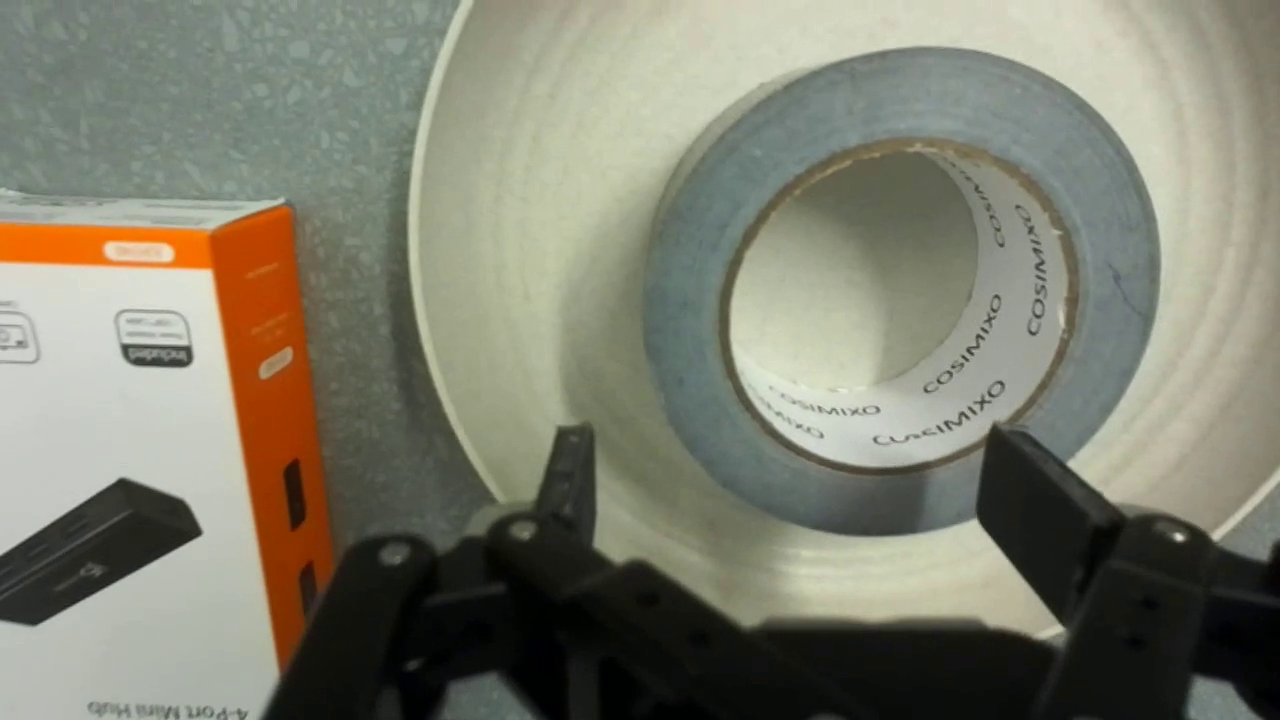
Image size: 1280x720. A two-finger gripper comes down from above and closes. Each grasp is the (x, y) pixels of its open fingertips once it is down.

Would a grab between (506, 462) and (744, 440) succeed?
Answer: No

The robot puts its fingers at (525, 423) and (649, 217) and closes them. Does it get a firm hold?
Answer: No

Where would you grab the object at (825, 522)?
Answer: [[913, 332], [987, 471]]

